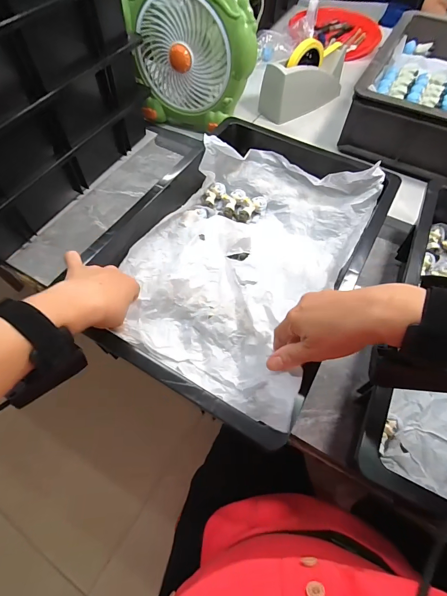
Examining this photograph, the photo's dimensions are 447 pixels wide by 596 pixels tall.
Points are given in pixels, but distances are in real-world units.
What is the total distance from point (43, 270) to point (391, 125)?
64.9 centimetres

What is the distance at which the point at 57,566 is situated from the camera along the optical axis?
0.928 meters

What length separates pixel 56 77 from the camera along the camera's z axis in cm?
41.6

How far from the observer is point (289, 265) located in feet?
1.505

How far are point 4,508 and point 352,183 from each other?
1286 millimetres

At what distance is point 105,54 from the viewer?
1.559 ft

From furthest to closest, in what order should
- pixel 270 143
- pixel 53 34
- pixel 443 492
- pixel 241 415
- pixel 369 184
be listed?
pixel 270 143, pixel 369 184, pixel 53 34, pixel 443 492, pixel 241 415

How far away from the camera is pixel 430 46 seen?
702mm

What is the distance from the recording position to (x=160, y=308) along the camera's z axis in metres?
0.447

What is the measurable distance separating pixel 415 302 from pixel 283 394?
0.139m

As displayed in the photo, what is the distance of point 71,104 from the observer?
0.484m

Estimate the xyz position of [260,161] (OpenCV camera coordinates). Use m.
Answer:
(0.064, -0.238, 0.550)

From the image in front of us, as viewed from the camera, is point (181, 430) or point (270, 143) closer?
point (270, 143)

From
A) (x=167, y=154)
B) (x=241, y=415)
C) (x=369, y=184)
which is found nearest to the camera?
(x=241, y=415)

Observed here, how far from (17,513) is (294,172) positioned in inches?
49.04

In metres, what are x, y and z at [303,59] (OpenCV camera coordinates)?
(0.164, -0.488, 0.645)

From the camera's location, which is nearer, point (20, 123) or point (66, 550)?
point (20, 123)

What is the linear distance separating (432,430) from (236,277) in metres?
0.309

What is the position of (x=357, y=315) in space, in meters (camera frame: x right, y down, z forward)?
(0.104, 0.014, 0.246)

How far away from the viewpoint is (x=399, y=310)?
0.229 metres

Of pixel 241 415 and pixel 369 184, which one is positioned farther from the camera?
pixel 369 184

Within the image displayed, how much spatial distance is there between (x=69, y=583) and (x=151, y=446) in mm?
402

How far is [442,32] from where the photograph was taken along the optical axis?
27.39 inches
